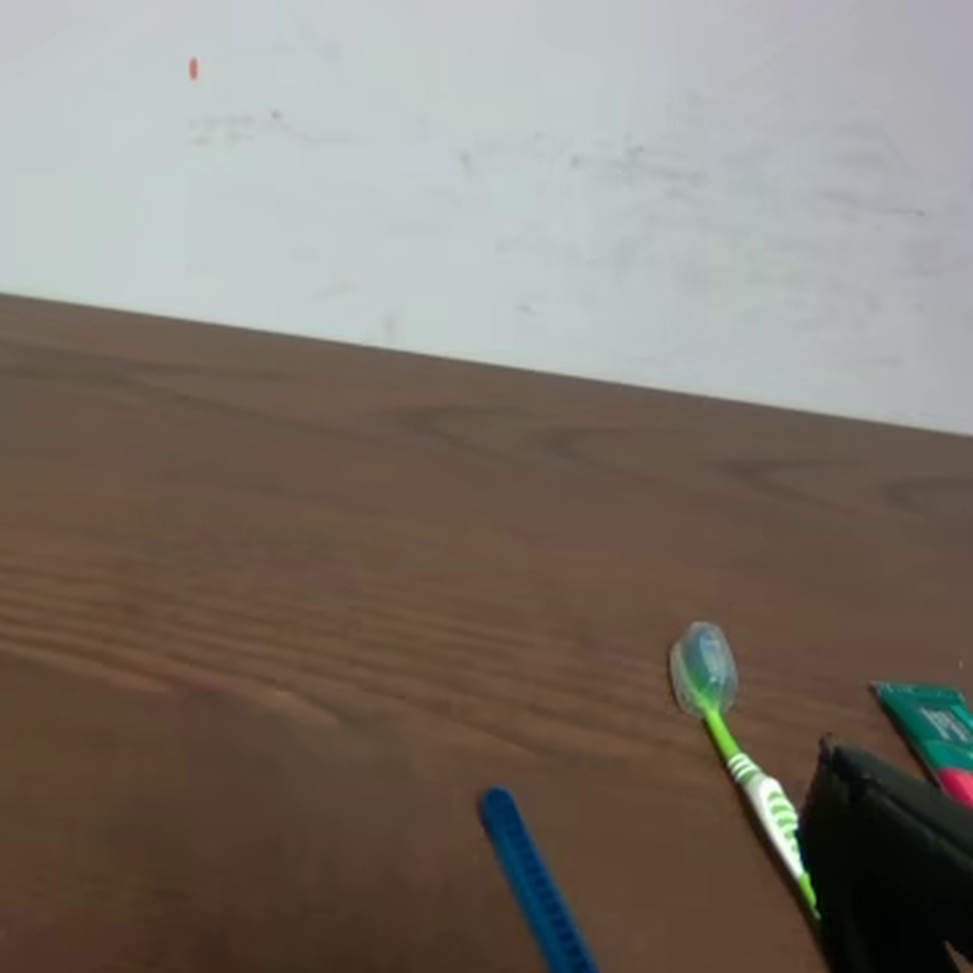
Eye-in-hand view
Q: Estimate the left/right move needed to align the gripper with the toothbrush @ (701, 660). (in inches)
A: Right: 5.1 inches
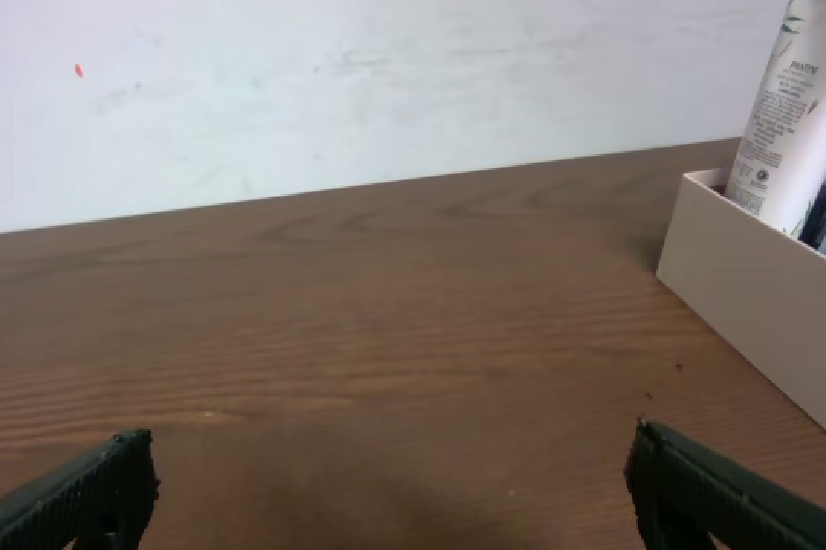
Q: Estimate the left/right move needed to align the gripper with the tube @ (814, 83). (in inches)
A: Right: 9.7 inches
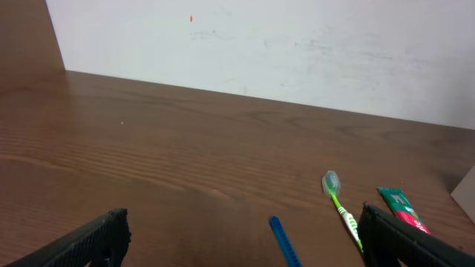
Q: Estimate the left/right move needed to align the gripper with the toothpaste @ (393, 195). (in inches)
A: Right: 8.7 inches
